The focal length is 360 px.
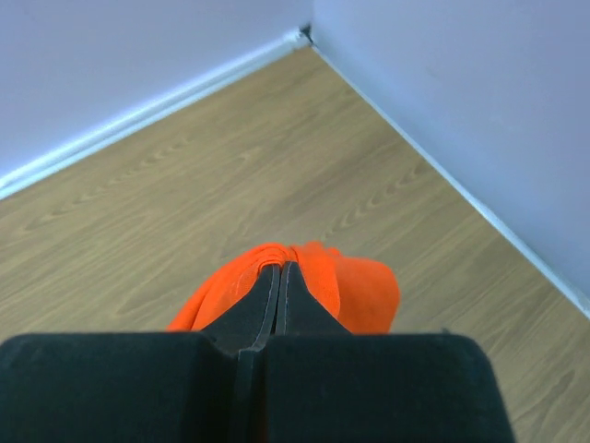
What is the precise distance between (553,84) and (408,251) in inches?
9.06

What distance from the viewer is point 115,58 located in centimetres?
47.4

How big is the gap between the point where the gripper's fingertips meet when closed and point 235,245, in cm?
31.3

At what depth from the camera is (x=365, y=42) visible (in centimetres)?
55.3

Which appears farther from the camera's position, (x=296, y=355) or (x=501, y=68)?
(x=501, y=68)

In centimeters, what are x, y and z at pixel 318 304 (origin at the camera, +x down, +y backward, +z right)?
(2.2, -9.9, 0.6)

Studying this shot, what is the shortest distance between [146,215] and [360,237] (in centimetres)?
27.9

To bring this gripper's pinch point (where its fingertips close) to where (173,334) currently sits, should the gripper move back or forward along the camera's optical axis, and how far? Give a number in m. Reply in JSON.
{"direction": "back", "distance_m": 0.114}

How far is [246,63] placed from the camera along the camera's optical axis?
1.933 feet

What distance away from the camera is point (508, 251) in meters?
0.450

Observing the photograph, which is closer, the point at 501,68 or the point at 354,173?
the point at 501,68

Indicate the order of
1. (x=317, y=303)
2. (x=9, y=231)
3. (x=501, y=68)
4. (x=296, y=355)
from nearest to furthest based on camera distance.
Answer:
1. (x=296, y=355)
2. (x=317, y=303)
3. (x=501, y=68)
4. (x=9, y=231)

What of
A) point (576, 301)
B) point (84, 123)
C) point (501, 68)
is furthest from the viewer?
point (84, 123)

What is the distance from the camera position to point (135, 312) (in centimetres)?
41.9

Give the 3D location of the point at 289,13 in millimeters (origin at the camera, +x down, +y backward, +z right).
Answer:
(-343, -587, -13)

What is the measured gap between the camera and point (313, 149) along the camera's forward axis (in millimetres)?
514

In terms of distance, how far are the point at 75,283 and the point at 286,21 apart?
505 millimetres

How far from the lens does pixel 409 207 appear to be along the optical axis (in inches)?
18.72

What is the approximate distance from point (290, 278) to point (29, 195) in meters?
0.513

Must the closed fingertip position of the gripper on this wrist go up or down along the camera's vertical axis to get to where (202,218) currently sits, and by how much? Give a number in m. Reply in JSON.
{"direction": "up", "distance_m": 0.026}

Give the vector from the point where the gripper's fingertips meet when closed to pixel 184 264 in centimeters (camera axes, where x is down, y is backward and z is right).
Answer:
(3.0, -29.4, -13.2)

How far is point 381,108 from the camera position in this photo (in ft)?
1.825

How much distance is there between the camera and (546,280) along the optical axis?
433 millimetres

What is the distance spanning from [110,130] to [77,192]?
0.107m

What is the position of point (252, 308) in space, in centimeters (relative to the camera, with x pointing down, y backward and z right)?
(2.2, -9.6, -1.2)

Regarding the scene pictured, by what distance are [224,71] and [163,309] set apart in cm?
38.1

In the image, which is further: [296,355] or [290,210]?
[290,210]
